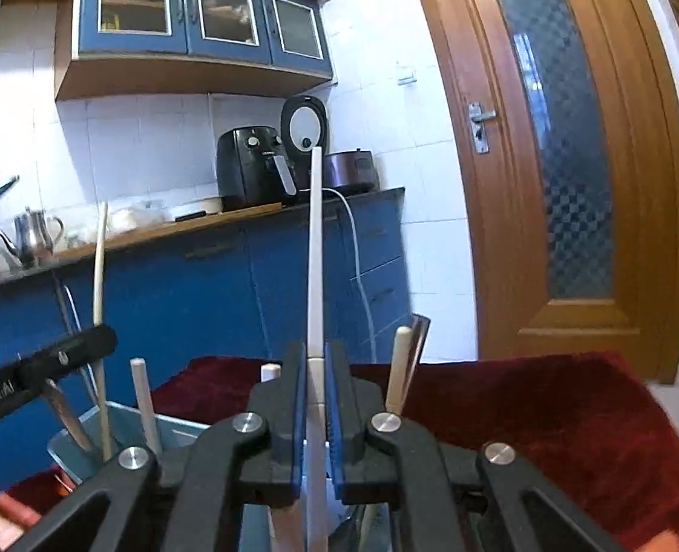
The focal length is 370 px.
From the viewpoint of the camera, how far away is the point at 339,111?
1.520 meters

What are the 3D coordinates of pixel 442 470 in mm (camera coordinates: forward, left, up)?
(66, -21, -39)

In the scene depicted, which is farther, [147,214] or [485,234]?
[485,234]

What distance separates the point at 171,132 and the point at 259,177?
0.432 meters

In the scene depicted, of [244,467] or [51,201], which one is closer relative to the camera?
[244,467]

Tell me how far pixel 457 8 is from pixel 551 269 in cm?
100.0

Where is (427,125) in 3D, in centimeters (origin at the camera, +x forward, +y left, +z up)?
(131.0, -34.5, 57.0)

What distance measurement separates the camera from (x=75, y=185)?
3.107ft

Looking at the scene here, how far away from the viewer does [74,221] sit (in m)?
0.952

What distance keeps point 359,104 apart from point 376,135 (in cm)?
15.6

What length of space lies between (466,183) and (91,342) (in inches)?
51.39

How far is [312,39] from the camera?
1.358 m

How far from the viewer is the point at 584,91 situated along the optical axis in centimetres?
91.0

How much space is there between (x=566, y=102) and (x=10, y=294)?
1.557 m

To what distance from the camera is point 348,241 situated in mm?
1224

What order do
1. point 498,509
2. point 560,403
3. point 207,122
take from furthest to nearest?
point 207,122 > point 560,403 > point 498,509

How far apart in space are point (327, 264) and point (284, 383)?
104.7 centimetres

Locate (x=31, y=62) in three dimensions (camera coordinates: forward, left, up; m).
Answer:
(0.749, 1.011, 0.698)

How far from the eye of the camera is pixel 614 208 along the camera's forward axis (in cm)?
96.7

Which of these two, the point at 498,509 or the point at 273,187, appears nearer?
the point at 498,509

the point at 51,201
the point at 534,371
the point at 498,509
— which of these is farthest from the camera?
the point at 51,201

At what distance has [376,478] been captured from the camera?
0.230 ft

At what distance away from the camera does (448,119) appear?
125.4cm
